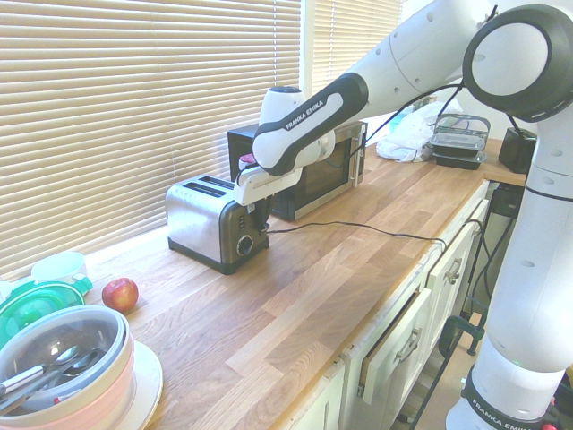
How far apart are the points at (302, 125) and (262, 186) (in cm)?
25.9
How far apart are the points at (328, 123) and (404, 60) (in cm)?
13.9
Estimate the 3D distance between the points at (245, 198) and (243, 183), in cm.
3.8
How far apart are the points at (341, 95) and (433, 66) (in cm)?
13.0
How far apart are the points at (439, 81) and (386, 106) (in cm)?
7.9
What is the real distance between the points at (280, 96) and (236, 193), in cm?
22.8
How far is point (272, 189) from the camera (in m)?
0.867
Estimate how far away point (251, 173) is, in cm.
79.3
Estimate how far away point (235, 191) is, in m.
0.806
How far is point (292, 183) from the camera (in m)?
0.918
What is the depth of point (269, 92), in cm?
73.3
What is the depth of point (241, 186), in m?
0.791
